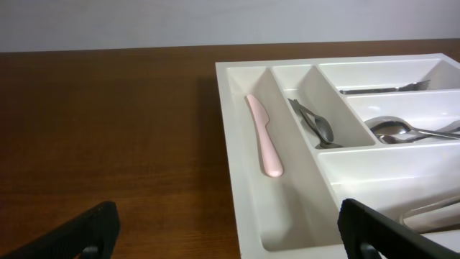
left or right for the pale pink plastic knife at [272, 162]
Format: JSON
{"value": "right"}
